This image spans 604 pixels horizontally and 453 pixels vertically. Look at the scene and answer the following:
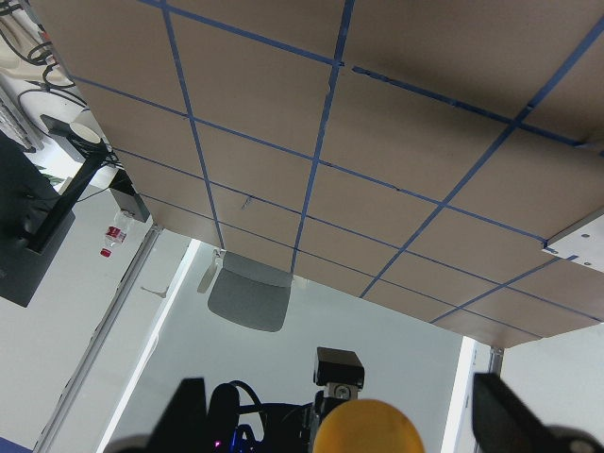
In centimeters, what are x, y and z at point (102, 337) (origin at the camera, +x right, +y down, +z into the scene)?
(-62.1, 34.4, 132.0)

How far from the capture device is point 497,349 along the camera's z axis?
157.8 cm

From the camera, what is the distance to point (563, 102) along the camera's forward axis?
500mm

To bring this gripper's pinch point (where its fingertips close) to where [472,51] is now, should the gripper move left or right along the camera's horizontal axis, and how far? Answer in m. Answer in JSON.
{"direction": "right", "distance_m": 0.171}

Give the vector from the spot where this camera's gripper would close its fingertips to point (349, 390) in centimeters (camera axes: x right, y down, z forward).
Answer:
(1.8, 5.5, 14.2)

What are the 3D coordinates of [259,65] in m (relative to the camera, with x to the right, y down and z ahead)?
(-0.068, -0.223, 0.615)

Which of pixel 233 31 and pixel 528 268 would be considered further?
pixel 528 268

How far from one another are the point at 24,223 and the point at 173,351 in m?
0.937

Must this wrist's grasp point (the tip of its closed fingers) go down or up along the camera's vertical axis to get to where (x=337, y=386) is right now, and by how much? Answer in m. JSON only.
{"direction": "down", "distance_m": 0.052}

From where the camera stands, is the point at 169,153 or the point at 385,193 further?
the point at 169,153

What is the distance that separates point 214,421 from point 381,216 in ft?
2.093

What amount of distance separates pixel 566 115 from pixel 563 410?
1.519 meters

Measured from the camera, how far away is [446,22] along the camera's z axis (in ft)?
1.508

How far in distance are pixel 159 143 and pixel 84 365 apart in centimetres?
77.9

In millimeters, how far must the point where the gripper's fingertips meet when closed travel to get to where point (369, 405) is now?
41

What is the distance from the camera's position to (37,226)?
1.213 meters

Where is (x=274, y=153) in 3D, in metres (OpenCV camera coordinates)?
(-0.062, -0.132, 0.815)

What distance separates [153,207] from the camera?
1.324m

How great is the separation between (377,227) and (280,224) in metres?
0.278

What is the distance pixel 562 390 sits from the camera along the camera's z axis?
1636 mm

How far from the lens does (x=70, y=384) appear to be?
129.1 cm

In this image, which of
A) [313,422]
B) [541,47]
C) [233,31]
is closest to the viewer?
[313,422]

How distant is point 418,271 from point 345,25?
2.371 feet

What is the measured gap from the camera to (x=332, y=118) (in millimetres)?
667

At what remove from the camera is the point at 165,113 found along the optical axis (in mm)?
817

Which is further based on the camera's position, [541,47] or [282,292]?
[282,292]

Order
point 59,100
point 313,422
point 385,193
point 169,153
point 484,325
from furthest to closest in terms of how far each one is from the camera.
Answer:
point 484,325, point 59,100, point 169,153, point 385,193, point 313,422
